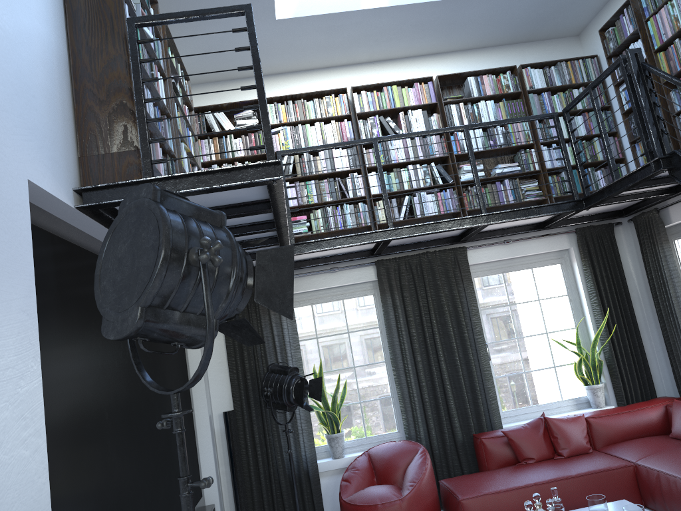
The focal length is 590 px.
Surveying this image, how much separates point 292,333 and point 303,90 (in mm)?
2550

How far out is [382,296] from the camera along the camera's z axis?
19.0 feet

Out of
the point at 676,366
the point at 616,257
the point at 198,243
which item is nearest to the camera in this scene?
the point at 198,243

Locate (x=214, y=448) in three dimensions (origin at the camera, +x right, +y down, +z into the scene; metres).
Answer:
(-1.14, 1.96, 5.34)

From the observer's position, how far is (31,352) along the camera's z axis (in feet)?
6.62

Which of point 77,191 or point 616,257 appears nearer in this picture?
point 77,191

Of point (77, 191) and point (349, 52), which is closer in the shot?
point (77, 191)

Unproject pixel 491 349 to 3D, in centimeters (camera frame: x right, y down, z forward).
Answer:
(153, 119, 597)

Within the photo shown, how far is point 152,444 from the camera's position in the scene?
377 cm

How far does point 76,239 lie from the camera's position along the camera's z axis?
2.95 metres

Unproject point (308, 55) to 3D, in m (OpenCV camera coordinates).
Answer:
(-0.32, -1.79, 5.98)

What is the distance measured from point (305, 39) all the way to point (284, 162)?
3.91 ft

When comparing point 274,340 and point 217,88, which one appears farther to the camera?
point 217,88

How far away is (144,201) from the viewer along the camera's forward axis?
55.6 inches

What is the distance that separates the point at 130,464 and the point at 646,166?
3.92 m

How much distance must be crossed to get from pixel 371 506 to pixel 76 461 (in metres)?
2.74

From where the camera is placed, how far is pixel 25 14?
95.7 inches

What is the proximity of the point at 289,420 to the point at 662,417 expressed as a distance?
3.38 meters

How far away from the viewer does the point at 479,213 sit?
6.04 m

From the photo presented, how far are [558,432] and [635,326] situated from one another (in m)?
1.50

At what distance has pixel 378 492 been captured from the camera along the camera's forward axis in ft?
15.5

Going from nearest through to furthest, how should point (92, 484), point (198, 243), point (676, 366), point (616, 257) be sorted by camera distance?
point (198, 243) < point (92, 484) < point (676, 366) < point (616, 257)

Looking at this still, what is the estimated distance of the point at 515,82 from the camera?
612cm
